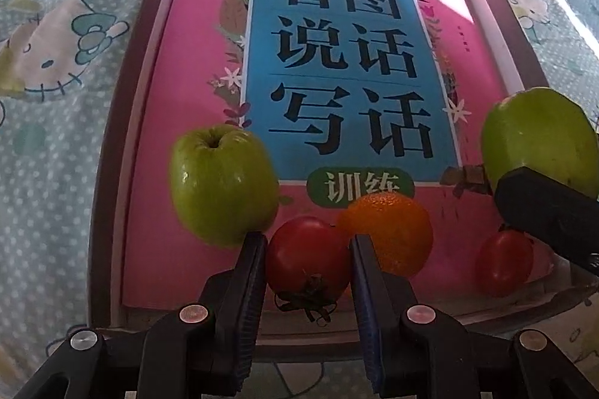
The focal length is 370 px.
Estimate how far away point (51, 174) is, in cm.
13.8
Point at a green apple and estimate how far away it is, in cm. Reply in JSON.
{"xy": [224, 186], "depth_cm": 11.0}
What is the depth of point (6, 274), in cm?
11.4
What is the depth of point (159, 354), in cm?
6.1
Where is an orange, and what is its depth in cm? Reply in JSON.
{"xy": [397, 223], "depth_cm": 13.3}
